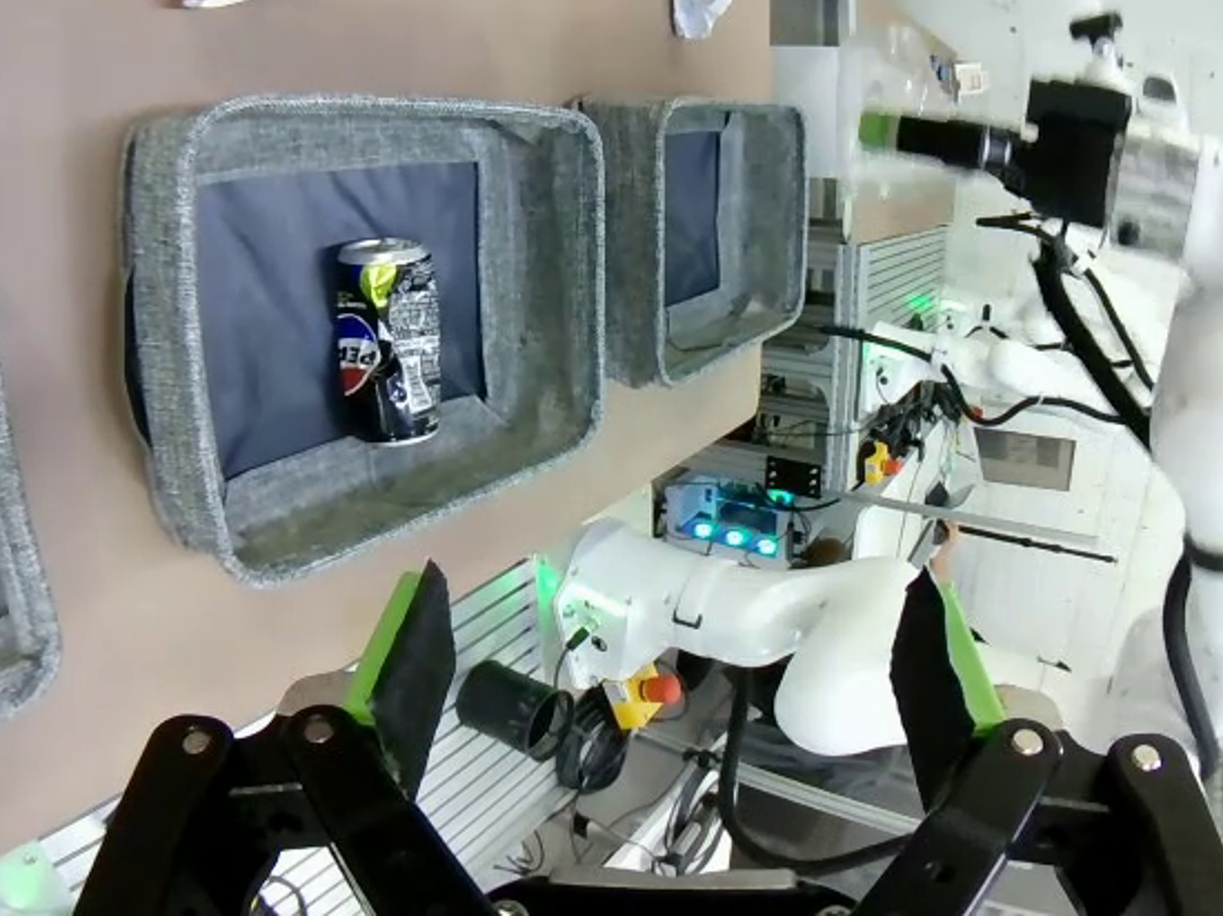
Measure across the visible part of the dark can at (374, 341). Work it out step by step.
Physical size ≈ 6.0 cm
Edges: (336, 341), (439, 341)
Apparent size = 439 - 336 = 103 px
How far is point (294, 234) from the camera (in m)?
0.408
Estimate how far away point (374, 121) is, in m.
0.431
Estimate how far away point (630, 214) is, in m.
0.573
